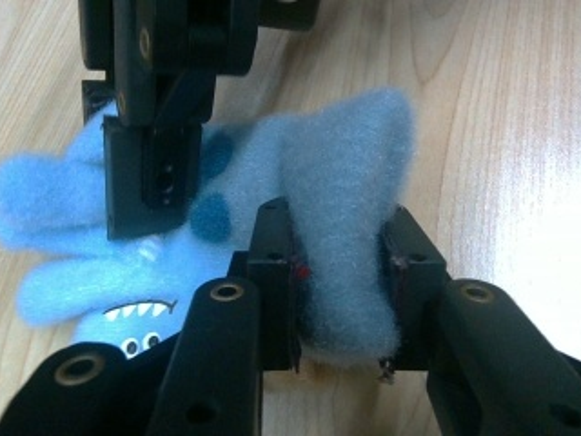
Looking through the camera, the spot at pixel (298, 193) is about 9.3 cm away.
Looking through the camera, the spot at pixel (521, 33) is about 13.6 cm away.
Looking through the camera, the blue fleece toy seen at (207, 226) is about 10.1 cm away.
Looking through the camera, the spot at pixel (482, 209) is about 11.6 cm away.
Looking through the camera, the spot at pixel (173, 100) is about 8.5 cm away.
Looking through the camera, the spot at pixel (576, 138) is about 11.8 cm away.
